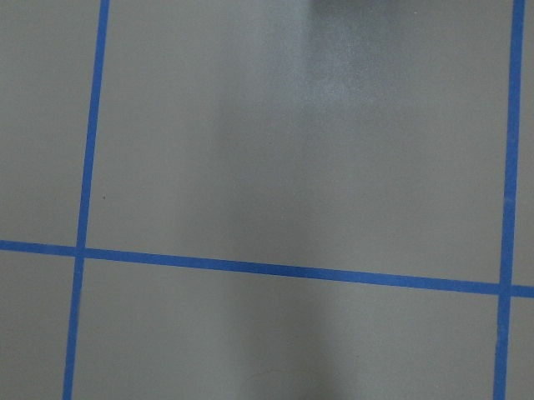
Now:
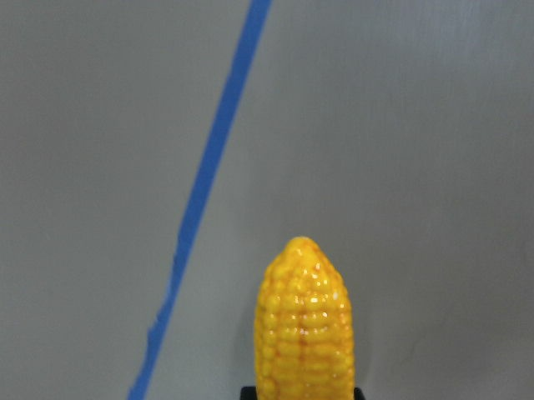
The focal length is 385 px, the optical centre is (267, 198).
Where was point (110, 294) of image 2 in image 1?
out of view
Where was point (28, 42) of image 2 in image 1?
out of view
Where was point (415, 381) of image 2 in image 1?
out of view
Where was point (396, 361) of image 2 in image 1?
out of view
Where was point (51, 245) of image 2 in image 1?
out of view
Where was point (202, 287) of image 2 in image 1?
out of view
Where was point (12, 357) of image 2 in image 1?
out of view
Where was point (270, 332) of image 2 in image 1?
out of view
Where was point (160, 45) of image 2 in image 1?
[5, 297]
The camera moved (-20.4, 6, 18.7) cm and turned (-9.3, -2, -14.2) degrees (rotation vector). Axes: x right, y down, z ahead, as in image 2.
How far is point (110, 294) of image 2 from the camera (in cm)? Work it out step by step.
Same point in image 1: out of view, so can't triangulate
Depth ~ 24.6 cm
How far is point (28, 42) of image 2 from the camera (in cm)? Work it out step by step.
Same point in image 1: out of view, so can't triangulate
Depth ~ 24.1 cm
